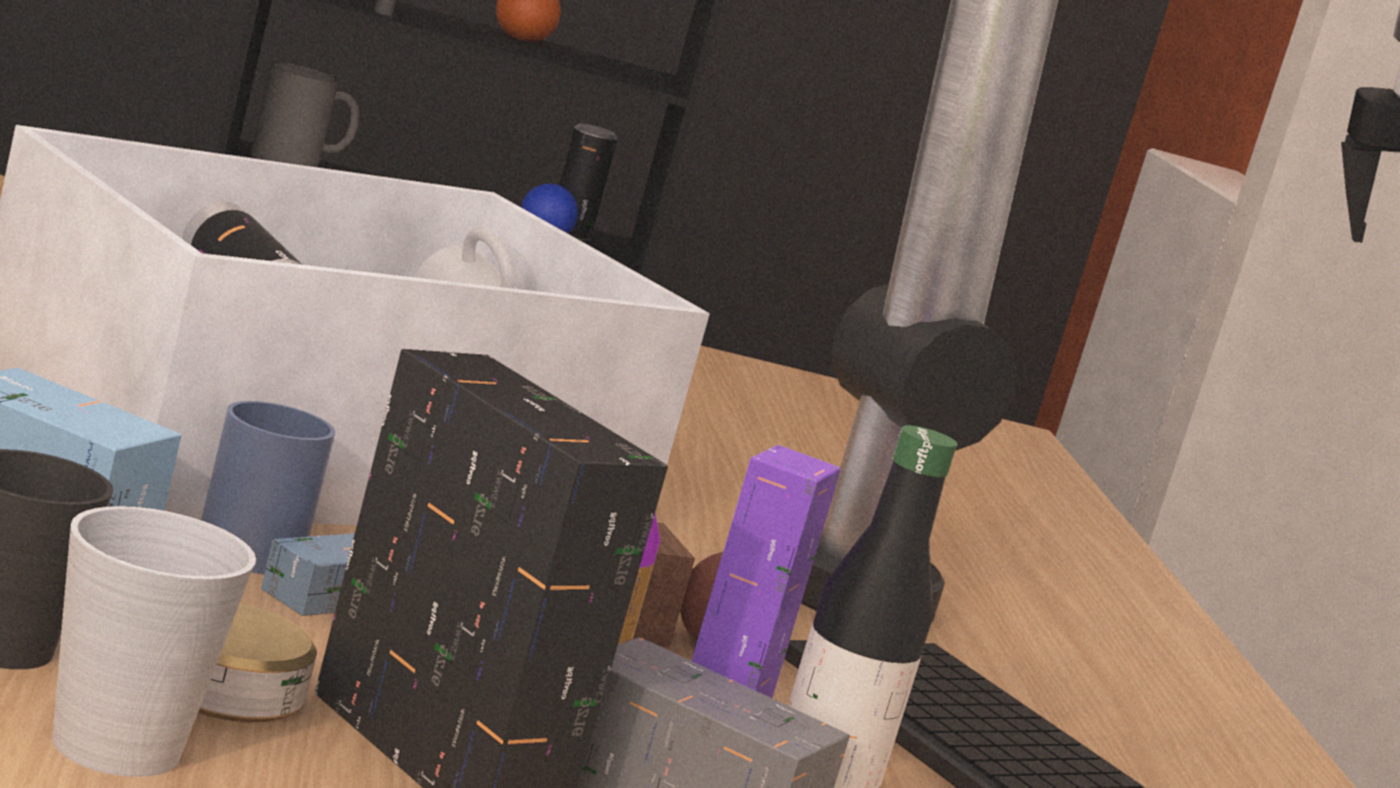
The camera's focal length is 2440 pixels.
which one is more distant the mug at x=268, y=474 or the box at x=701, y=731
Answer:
the mug
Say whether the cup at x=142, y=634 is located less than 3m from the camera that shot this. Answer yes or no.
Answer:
yes
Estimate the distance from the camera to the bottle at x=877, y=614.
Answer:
1.27m
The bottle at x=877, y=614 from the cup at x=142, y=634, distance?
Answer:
0.37m
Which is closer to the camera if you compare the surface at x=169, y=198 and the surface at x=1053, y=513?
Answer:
the surface at x=169, y=198
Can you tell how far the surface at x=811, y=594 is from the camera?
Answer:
1.70m
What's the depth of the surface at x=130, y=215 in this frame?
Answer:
1.55m
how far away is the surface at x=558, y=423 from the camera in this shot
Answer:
1.22m
